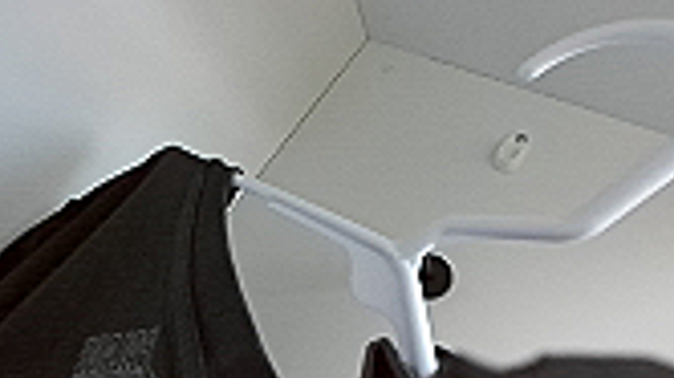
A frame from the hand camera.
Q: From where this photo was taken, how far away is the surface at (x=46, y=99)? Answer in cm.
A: I'd say 26.6 cm.
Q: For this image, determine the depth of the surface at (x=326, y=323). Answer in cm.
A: I'd estimate 35.6 cm.
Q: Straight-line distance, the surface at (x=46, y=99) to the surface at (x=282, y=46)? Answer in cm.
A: It comes to 22.0 cm.
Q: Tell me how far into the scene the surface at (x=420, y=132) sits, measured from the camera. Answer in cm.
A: Depth: 41.1 cm.
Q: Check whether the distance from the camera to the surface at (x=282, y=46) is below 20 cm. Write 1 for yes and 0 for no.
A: 0
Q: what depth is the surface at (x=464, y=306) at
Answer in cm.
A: Depth: 32.8 cm.
